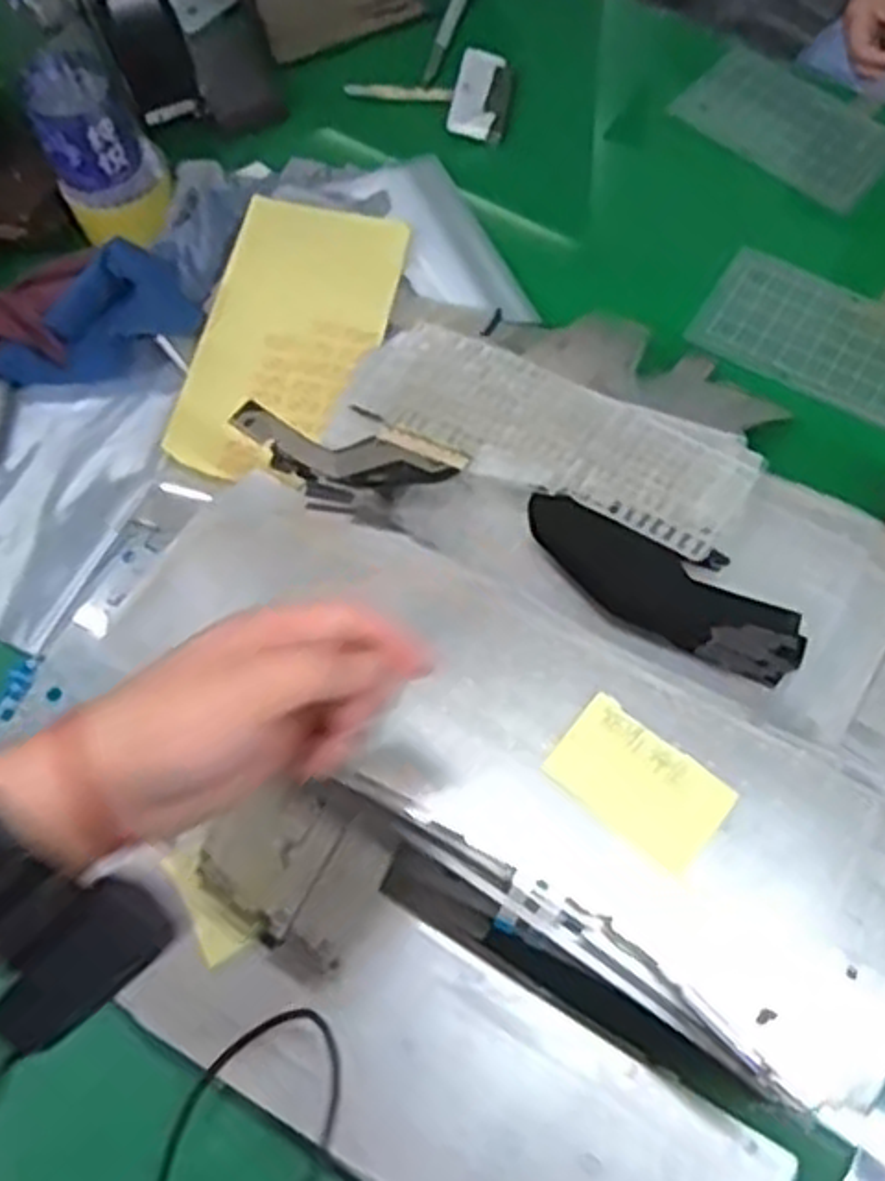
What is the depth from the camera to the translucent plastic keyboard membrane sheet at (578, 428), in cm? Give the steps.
Opposite edges: (362, 362), (742, 510)
True span across the view ≈ 24.1 cm
Span in pixels = √((742 − 362)² + (510 − 362)²) = 408 px
Focal length ≈ 1120 px
Distance from the camera = focal length × true span ÷ span in pixels = 1120 × 24.1 ÷ 408 = 66.2 cm
